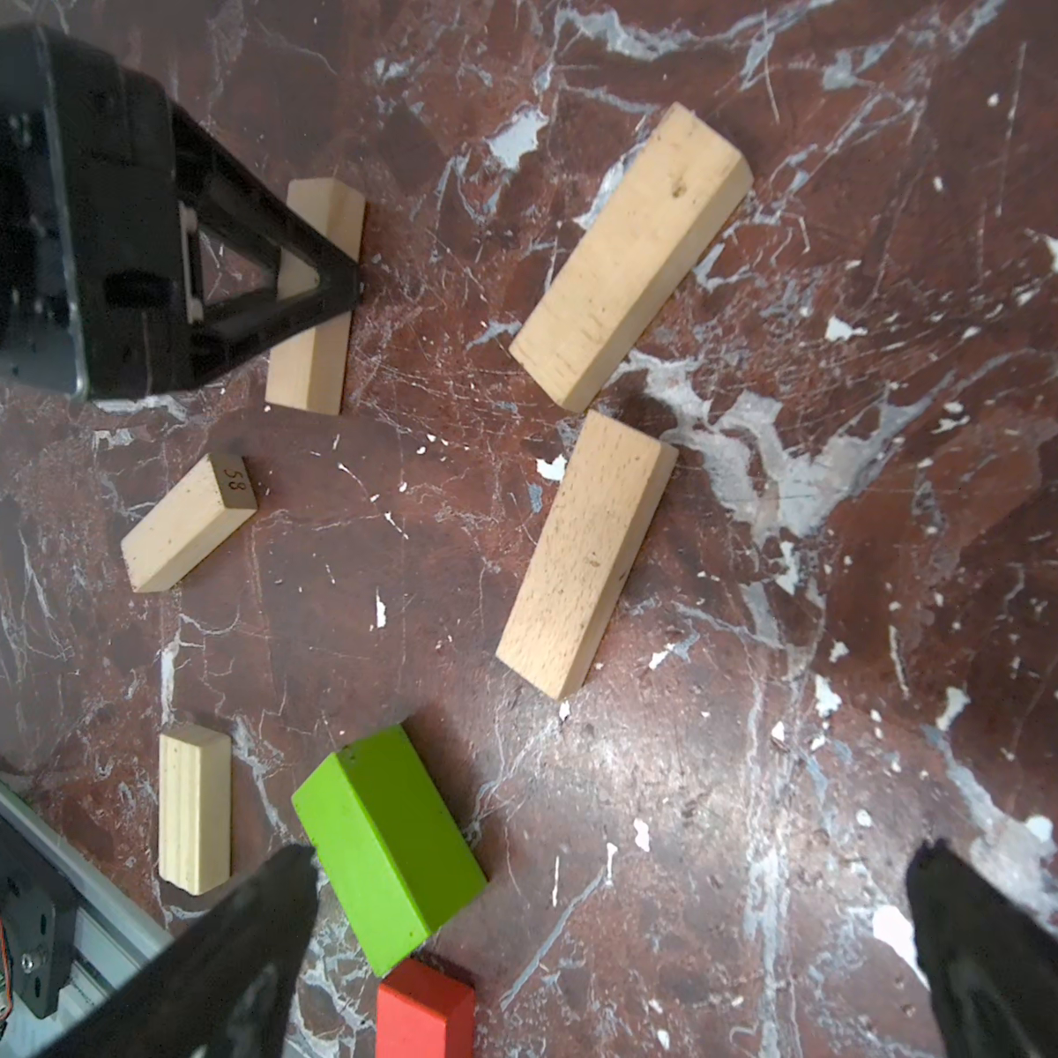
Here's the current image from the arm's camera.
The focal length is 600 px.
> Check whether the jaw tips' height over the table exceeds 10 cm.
no
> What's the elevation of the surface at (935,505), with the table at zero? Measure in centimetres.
about 0 cm
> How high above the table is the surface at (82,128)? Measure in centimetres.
about 10 cm
